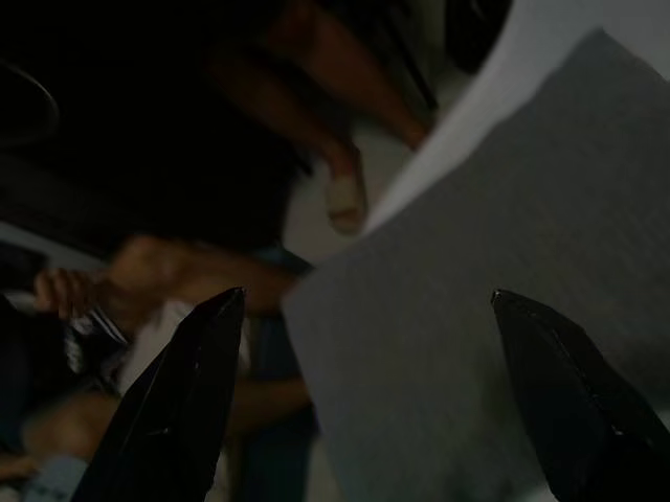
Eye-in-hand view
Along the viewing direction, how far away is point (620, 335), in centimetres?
Around 22.5 centimetres.

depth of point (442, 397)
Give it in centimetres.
Around 26.9 centimetres.

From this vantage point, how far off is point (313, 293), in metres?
Around 0.391 metres.

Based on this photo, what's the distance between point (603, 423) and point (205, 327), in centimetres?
Around 7.5 centimetres.

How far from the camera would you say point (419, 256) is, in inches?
Around 13.3 inches.

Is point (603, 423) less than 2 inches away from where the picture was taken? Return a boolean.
False

